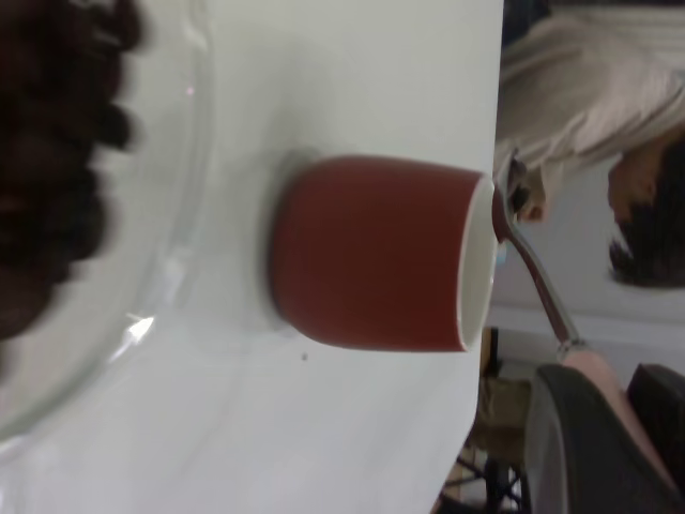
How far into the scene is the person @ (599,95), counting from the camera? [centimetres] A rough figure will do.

about 90 centimetres

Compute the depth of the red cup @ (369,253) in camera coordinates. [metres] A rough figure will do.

about 0.27 metres

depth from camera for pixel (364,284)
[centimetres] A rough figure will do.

about 27 centimetres

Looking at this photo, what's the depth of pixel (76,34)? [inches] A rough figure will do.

about 4 inches

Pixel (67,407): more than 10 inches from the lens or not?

no

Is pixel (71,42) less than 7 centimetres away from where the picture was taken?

no

